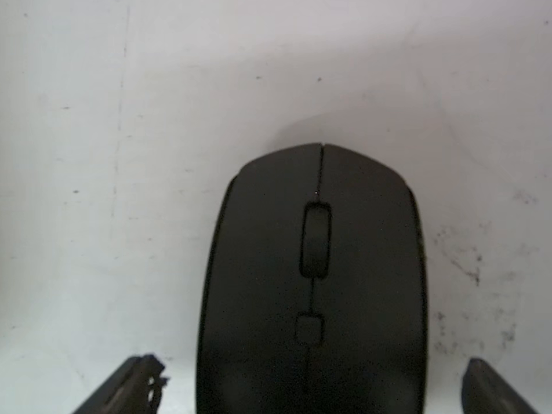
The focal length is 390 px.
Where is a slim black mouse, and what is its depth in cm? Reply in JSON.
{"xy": [314, 312], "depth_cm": 9.2}
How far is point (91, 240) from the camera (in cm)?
12.7
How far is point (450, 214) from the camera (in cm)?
11.7
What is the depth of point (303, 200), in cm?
9.7
